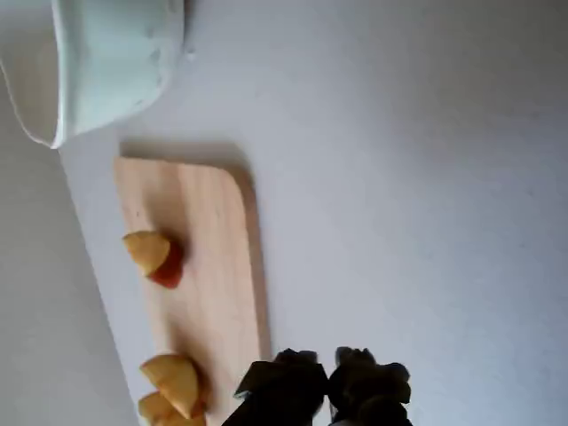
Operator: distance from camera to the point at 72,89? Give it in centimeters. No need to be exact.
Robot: 11cm
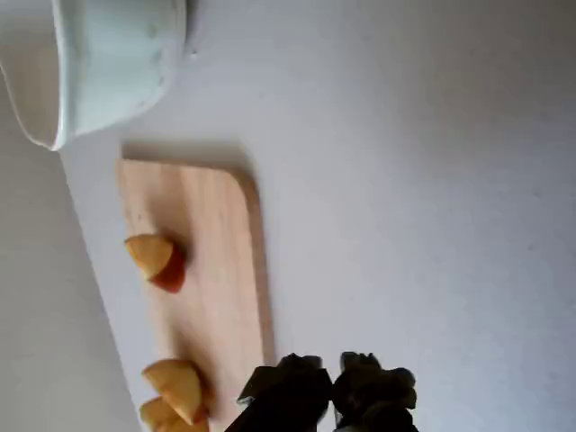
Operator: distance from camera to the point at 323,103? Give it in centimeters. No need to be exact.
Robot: 12cm
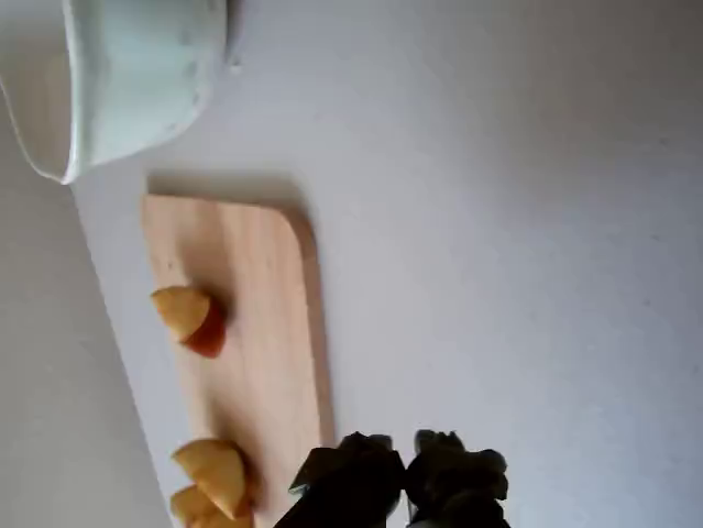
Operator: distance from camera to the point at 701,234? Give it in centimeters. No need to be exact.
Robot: 9cm
